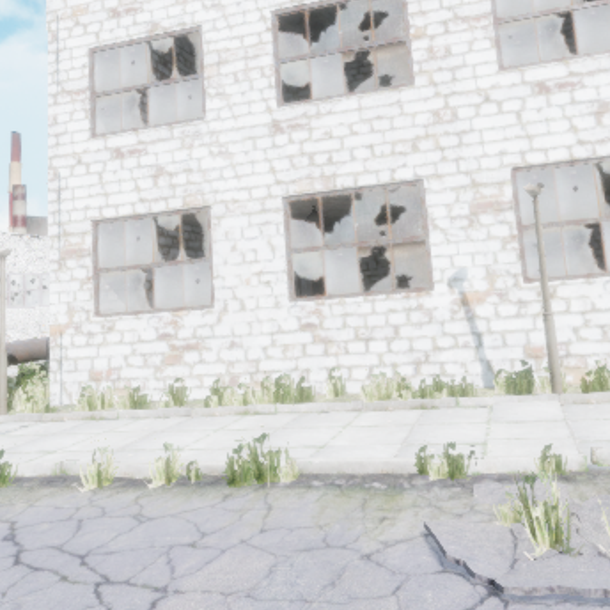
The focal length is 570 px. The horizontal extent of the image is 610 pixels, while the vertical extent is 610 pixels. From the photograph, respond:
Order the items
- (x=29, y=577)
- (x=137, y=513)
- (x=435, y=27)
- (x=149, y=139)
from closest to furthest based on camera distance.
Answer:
(x=29, y=577) < (x=137, y=513) < (x=435, y=27) < (x=149, y=139)

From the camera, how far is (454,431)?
7.46 m

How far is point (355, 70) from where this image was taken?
20142 millimetres

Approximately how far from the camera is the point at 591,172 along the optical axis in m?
13.3

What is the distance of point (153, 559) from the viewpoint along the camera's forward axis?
15.8ft

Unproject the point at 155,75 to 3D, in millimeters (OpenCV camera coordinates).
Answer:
(-4438, -6923, 16716)

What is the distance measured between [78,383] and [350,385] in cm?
602

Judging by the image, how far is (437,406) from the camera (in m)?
8.88

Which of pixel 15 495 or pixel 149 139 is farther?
pixel 149 139

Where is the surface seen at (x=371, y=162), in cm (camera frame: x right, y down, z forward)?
(131, -282, 1072)

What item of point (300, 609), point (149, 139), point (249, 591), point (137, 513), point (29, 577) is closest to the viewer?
point (300, 609)

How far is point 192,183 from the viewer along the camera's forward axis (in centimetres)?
1209

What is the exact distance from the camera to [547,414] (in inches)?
304

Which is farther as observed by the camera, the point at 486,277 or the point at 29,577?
the point at 486,277

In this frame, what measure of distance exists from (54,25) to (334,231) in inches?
431

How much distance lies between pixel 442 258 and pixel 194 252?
10.1m

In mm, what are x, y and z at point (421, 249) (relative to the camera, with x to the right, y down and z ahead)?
(4144, -2037, 19636)

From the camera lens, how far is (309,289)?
26.0 metres

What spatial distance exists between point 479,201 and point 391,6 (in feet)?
37.6

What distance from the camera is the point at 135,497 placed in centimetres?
637

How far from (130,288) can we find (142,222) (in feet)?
6.18

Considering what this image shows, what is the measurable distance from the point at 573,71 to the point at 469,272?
13.6 feet

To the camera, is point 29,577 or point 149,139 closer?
point 29,577
